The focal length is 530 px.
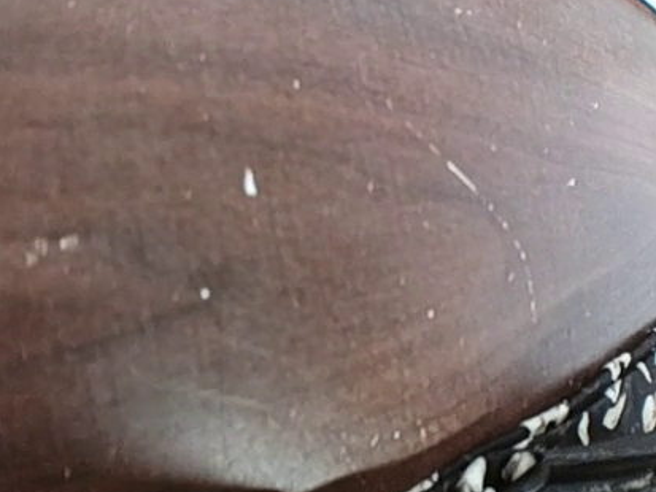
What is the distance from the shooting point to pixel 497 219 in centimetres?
13.9

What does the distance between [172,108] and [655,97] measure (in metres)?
0.266

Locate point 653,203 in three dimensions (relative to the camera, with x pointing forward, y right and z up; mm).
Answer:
(222, 155, 22)

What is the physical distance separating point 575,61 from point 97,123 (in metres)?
0.178

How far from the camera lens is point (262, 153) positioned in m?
0.097

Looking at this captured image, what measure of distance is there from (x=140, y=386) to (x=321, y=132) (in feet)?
0.196

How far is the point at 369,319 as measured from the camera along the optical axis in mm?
108

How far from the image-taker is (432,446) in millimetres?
116

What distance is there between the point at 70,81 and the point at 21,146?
0.045ft

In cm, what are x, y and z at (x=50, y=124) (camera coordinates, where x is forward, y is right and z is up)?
(7.4, -4.3, 1.9)

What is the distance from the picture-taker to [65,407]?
0.071 metres

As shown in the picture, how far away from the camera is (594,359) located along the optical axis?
16.9cm

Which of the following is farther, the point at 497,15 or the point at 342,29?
the point at 497,15

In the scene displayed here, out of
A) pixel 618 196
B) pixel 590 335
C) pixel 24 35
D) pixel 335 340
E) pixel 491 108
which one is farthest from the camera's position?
pixel 618 196

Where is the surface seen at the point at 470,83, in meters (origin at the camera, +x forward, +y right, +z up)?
(0.139, 0.039, 0.045)

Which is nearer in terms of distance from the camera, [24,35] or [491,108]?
[24,35]

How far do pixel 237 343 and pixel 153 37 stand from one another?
0.184 feet

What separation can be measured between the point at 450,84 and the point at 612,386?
0.112 m

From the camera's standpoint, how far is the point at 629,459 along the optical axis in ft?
0.371

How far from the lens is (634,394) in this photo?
0.164m

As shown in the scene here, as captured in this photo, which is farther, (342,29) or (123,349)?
(342,29)

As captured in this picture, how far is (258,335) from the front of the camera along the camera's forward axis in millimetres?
92

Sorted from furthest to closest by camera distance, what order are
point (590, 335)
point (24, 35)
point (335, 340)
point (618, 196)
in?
point (618, 196) > point (590, 335) > point (335, 340) > point (24, 35)
